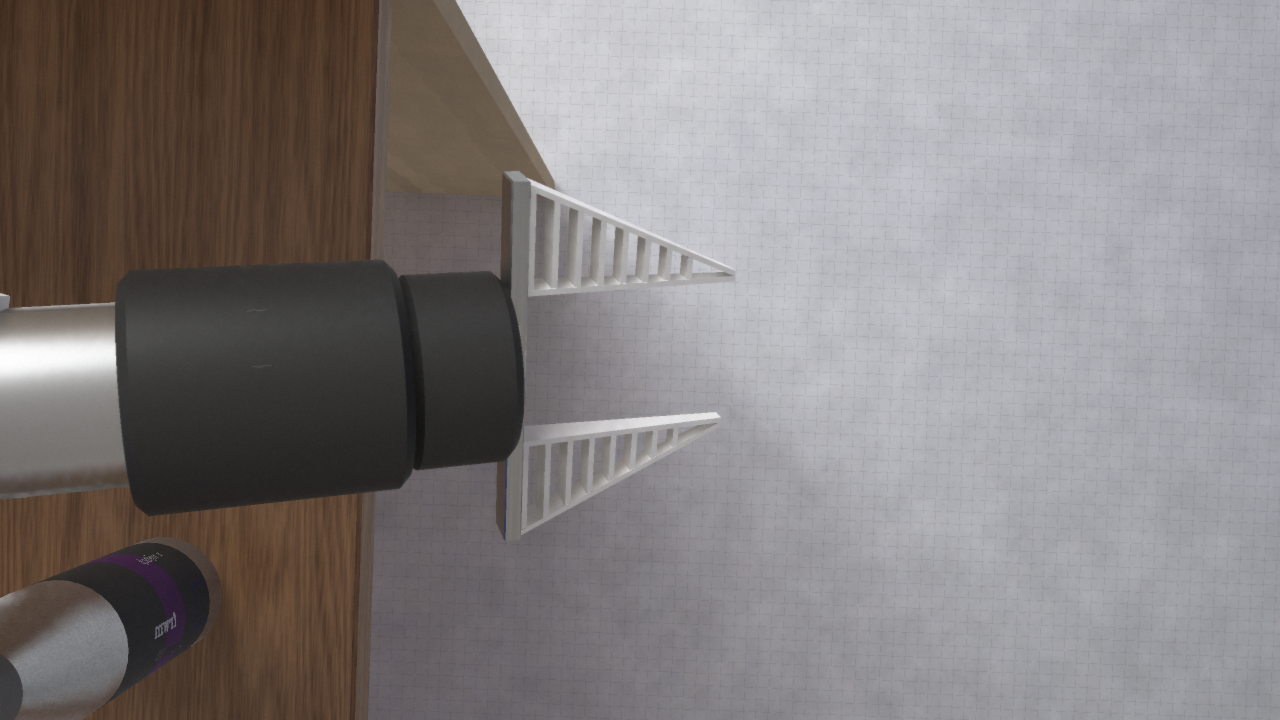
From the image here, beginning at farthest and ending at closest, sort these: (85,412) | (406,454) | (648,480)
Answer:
(648,480), (406,454), (85,412)

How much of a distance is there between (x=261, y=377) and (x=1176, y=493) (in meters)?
1.348

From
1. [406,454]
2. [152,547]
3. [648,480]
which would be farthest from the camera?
[648,480]

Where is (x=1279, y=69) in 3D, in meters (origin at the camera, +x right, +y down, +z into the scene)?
(0.786, -0.357, 1.398)

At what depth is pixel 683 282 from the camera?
37.4 centimetres

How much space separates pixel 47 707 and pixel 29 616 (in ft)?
0.105

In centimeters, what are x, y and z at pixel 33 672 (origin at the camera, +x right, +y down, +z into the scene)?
(-20.5, 10.5, 38.4)

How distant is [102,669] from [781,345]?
106.9 centimetres

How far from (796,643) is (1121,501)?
439 millimetres

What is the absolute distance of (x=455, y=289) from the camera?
34.3 centimetres

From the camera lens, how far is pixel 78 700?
1.320 feet

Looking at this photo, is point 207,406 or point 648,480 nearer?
point 207,406

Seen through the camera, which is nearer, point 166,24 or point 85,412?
point 85,412

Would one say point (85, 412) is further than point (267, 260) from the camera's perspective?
No

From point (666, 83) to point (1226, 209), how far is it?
27.83 inches

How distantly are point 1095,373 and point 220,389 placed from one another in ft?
4.232

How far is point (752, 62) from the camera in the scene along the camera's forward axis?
139.9cm

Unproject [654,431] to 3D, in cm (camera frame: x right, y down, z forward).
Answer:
(0.5, 2.5, 39.2)

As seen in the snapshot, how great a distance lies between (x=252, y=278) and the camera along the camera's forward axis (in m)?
0.324

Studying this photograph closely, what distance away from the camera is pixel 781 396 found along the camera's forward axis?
140.5 cm

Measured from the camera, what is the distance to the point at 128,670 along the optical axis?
0.429m

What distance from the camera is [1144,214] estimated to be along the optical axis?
4.596 feet

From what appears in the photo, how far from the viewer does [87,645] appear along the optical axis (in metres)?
0.404
